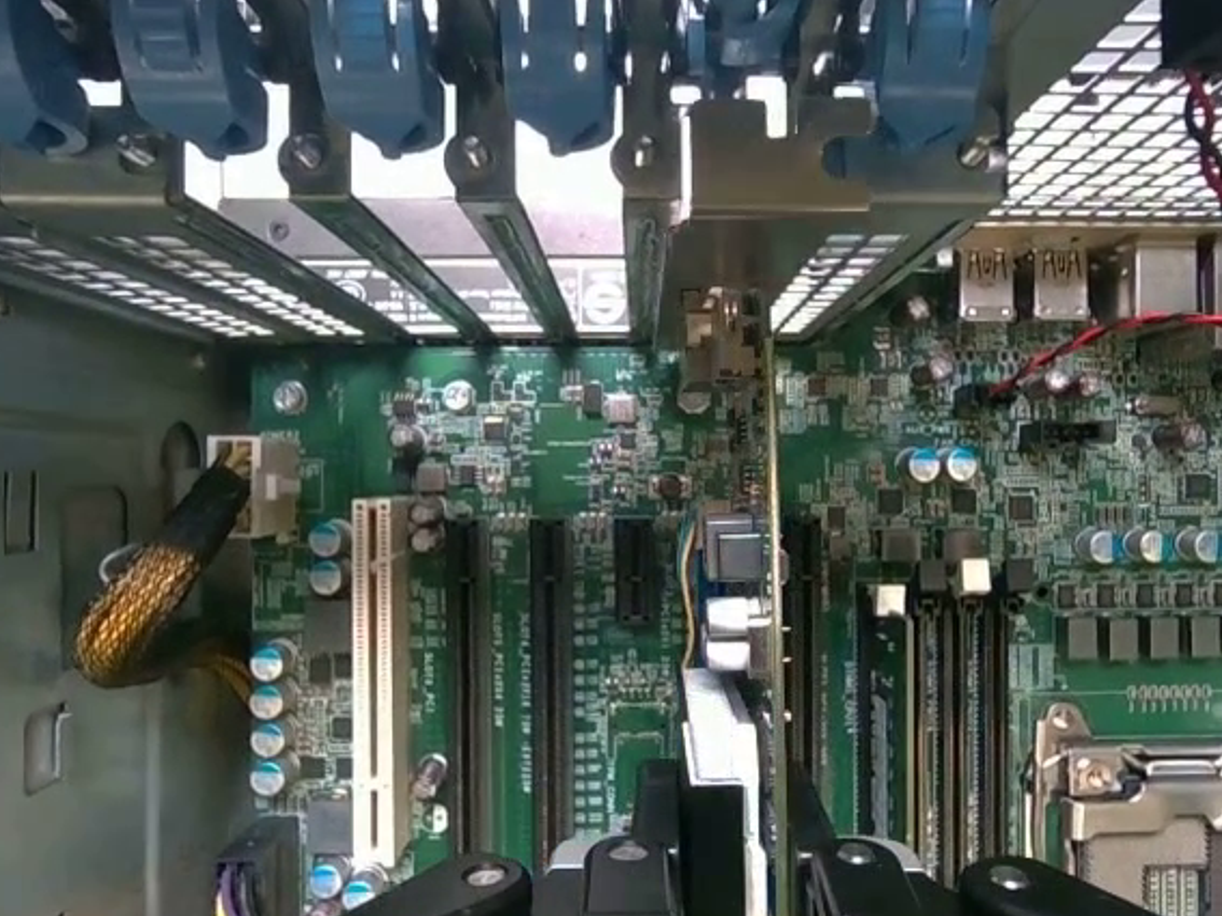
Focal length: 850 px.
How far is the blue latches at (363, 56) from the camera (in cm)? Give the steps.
Physical span ≈ 1.2 cm
Edges: (315, 65), (432, 44)
Span in pixels = √((432 - 315)² + (65 - 44)²) = 119 px
Distance = focal length · physical span / span in pixels = 850 · 1.2 / 119 = 8.6 cm
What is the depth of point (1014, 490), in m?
0.21
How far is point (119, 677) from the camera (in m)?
0.15
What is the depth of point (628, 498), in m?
0.21
